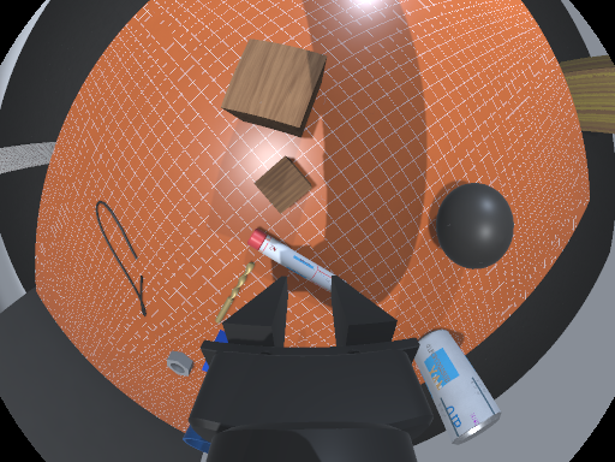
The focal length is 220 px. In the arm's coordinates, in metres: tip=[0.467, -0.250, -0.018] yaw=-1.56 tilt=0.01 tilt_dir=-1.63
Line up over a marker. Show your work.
Marker: pixel (291, 259)
Spot straight below the gripper: (308, 269)
Error right in the picture ≈ -0.013 m
Error up in the picture ≈ 0.009 m
Picture right, in the arm's axes = (cos(yaw), sin(yaw)) = (cos(-1.56), sin(-1.56)) = (0.011, -1.000)
Picture up, in the arm's axes = (-sin(yaw), cos(yaw)) = (1.000, 0.011)
Move = error right × picture right + error up × picture up = -0.013 × (0.011, -1.000) + 0.009 × (1.000, 0.011) = (0.009, 0.013) m
Goal = tip + move = (0.467, -0.250) + (0.009, 0.013) = (0.476, -0.237) m
Distance to move = √(0.009² + 0.013²) = 0.016 m
Lined up before moving (within 0.02 m)? 0.016 < 0.02, so yes
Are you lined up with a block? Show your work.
Block: pixel (284, 184)
Spot straight below the gripper: (308, 269)
Error right in the picture ≈ -0.015 m
Error up in the picture ≈ 0.065 m
Picture right, in the arm's axes = (cos(yaw), sin(yaw)) = (cos(-1.56), sin(-1.56)) = (0.011, -1.000)
Picture up, in the arm's axes = (-sin(yaw), cos(yaw)) = (1.000, 0.011)
Move = error right × picture right + error up × picture up = -0.015 × (0.011, -1.000) + 0.065 × (1.000, 0.011) = (0.065, 0.016) m
Goal = tip + move = (0.467, -0.250) + (0.065, 0.016) = (0.532, -0.234) m
Distance to move = √(0.065² + 0.016²) = 0.067 m
Lined up (within 0.02 m)? 0.067 ≥ 0.02, so no
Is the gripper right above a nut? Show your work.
Nut: pixel (180, 360)
Spot straight below the gripper: (308, 269)
Error right in the picture ≈ -0.162 m
Error up in the picture ≈ -0.137 m
Picture right, in the arm's axes = (cos(yaw), sin(yaw)) = (cos(-1.56), sin(-1.56)) = (0.011, -1.000)
Picture up, in the arm's axes = (-sin(yaw), cos(yaw)) = (1.000, 0.011)
Move = error right × picture right + error up × picture up = -0.162 × (0.011, -1.000) + (-0.137) × (1.000, 0.011) = (-0.139, 0.160) m
Goal = tip + move = (0.467, -0.250) + (-0.139, 0.160) = (0.328, -0.090) m
Distance to move = √((-0.139)² + 0.160²) = 0.212 m
Lined up (within 0.02 m)? 0.212 ≥ 0.02, so no
